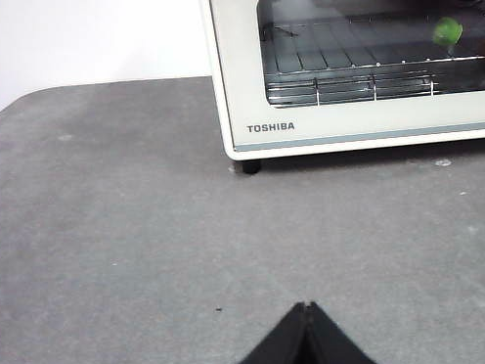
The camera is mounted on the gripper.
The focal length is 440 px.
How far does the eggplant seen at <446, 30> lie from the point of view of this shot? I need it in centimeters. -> Approximately 36.5 cm.
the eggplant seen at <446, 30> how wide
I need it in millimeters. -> Approximately 23 mm.
